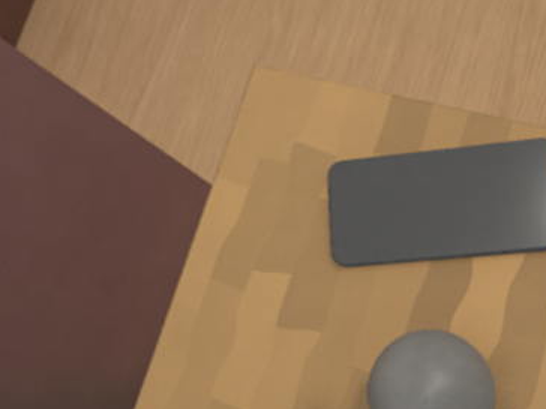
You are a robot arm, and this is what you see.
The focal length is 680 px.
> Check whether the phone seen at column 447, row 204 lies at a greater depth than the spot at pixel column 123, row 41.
no
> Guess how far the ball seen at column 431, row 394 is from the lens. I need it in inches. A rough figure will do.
roughly 13 in
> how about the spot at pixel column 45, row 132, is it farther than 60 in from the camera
no
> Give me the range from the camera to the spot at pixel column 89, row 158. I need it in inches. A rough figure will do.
roughly 35 in
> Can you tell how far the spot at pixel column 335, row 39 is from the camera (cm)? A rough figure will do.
roughly 143 cm
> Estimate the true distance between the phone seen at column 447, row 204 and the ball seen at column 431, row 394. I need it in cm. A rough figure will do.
roughly 13 cm
